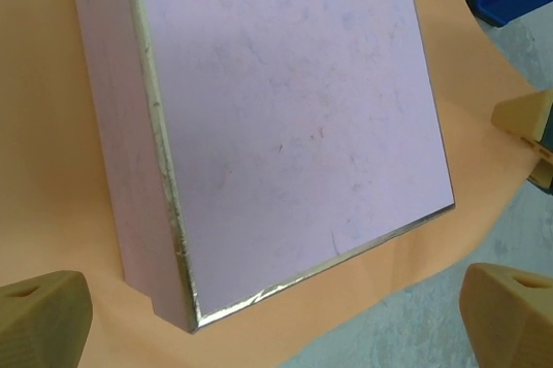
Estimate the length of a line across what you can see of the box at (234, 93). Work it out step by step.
Physical span ≈ 15.5 cm
Endpoints: (98, 118), (424, 59)
Span in the image = √((424 - 98)² + (118 - 59)²) = 331 px
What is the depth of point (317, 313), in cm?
22.9
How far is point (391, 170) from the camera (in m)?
0.174
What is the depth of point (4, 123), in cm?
15.3
